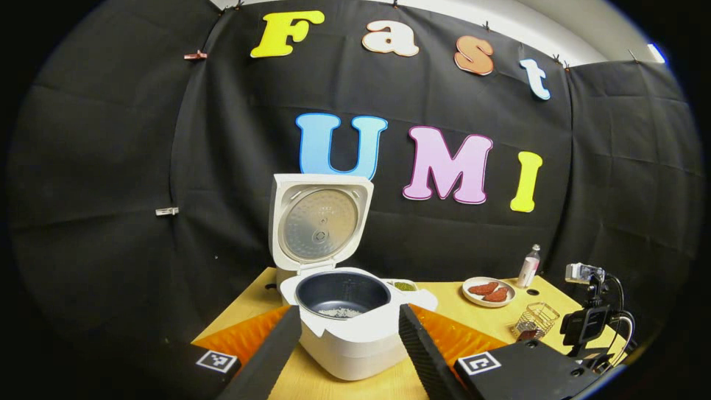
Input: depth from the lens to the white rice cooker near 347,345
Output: Looks like 11.0 in.
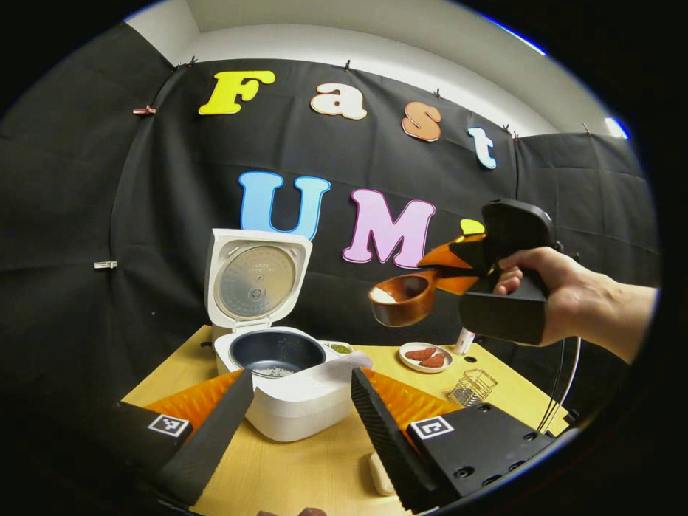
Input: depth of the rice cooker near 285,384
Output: Looks like 11.4 in.
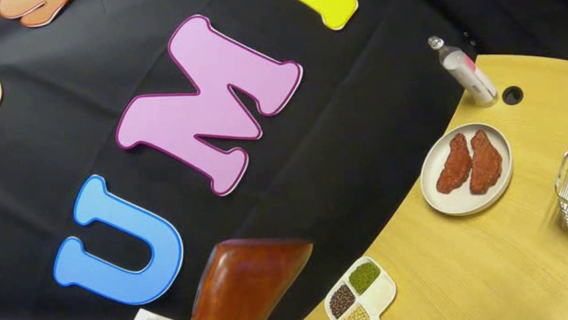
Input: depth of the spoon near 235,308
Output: Looks like 3.0 in.
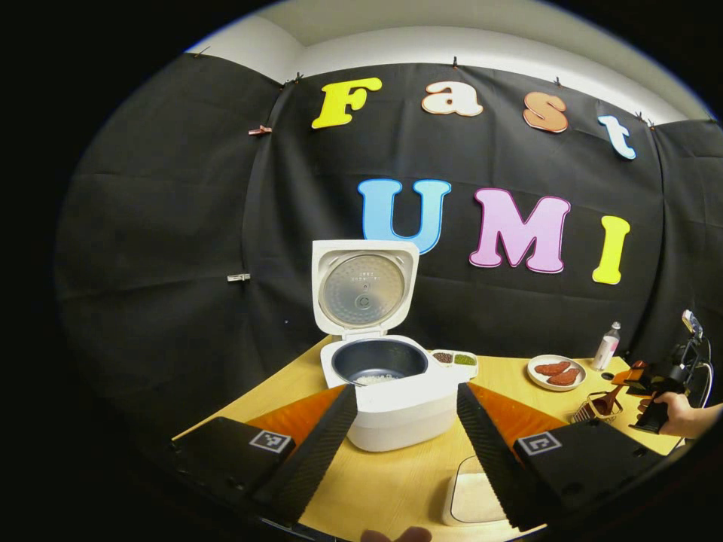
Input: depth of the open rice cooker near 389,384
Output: Looks like 12.8 in.
